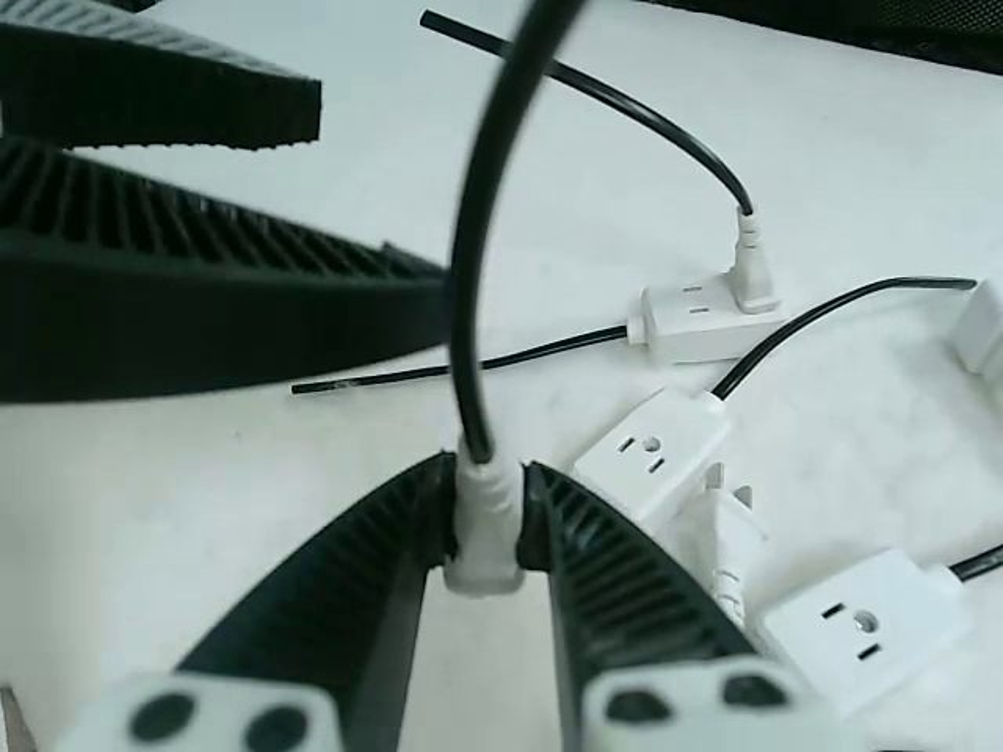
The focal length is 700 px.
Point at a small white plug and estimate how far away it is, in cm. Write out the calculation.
Location: (486, 567)
Edge pixels: (454, 515), (521, 523)
Size in the image = sqrt((521 - 454)^2 + (523 - 515)^2) = 67 px
Actual size: about 1.2 cm
Depth = focal length * actual size / size in the image = 700 * 1.2 / 67 = 12.5 cm
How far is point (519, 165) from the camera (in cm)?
36.1
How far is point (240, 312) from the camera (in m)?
0.07
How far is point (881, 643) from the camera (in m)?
0.18
